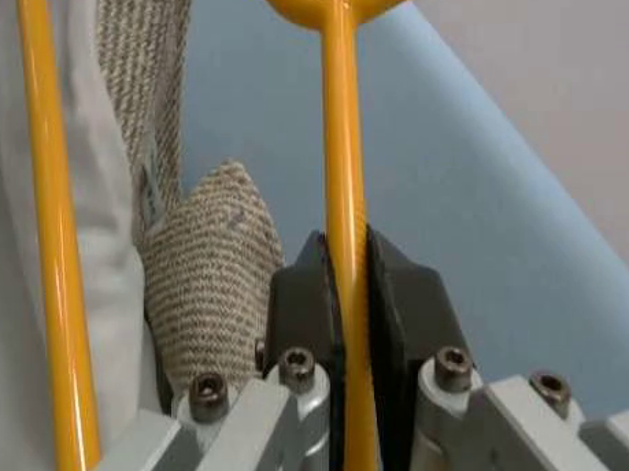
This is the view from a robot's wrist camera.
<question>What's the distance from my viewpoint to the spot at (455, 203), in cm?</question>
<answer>about 56.8 cm</answer>
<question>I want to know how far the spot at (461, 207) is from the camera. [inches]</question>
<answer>about 22.3 in</answer>
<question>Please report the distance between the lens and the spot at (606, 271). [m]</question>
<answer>about 0.535 m</answer>
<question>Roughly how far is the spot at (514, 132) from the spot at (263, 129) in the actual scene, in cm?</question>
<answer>about 34.3 cm</answer>
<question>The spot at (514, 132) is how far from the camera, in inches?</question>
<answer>about 23.6 in</answer>
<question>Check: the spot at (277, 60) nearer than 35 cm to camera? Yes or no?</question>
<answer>no</answer>
